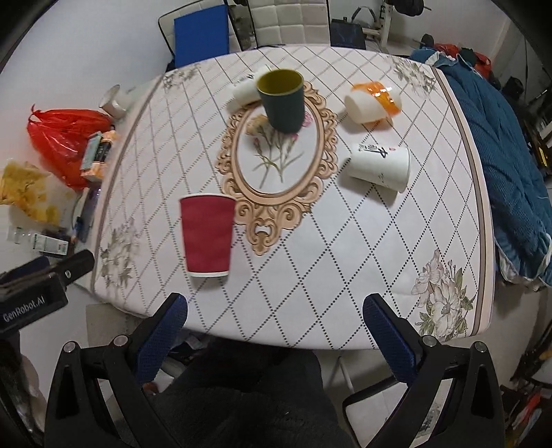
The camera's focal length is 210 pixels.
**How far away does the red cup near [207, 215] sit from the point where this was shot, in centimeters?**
It's 27.4 centimeters away.

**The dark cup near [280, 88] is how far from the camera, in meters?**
Looks like 0.290 meters.

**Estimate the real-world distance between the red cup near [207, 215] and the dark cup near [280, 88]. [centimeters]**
My estimate is 23.7 centimeters.

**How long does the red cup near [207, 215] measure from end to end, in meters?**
Estimated 0.112 meters.

